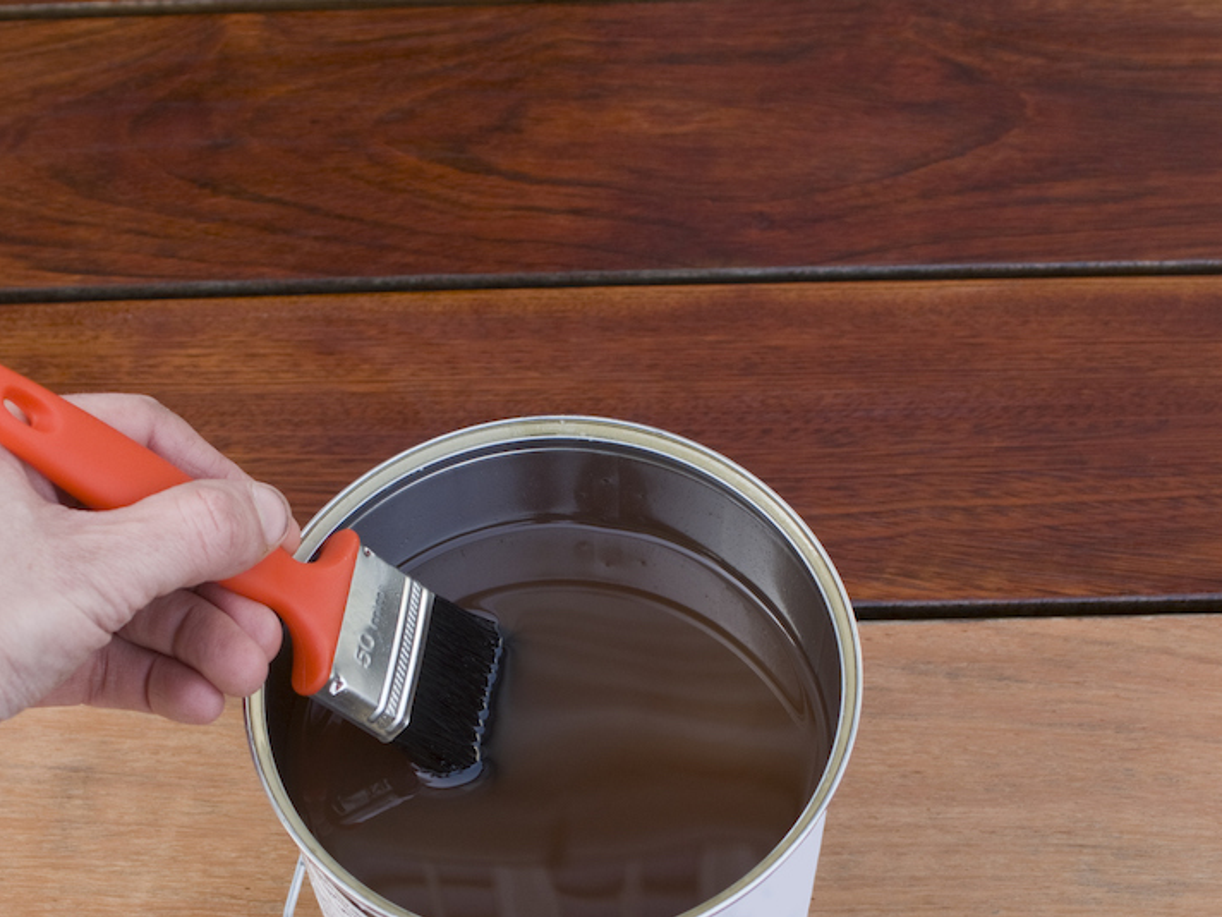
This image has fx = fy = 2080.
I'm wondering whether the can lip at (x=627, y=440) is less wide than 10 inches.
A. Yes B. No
A.
